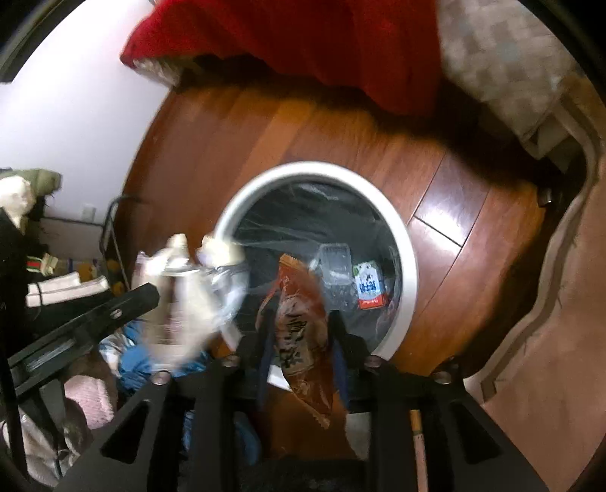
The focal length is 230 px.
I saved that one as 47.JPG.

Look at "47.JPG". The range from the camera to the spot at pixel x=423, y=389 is 65 mm.
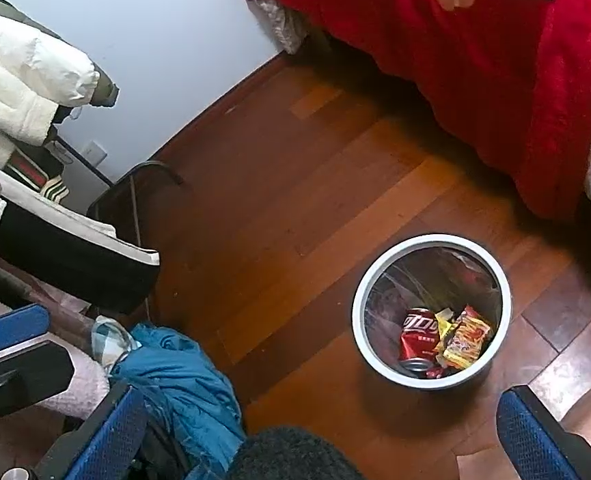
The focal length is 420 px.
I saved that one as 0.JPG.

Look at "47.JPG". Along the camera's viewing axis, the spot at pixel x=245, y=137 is 673 mm out.
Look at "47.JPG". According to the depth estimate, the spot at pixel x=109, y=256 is 1076 mm from the camera.
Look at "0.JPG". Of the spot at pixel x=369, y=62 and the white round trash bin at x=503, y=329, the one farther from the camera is the spot at pixel x=369, y=62.
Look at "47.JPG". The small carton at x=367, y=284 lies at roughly 429 mm from the camera.
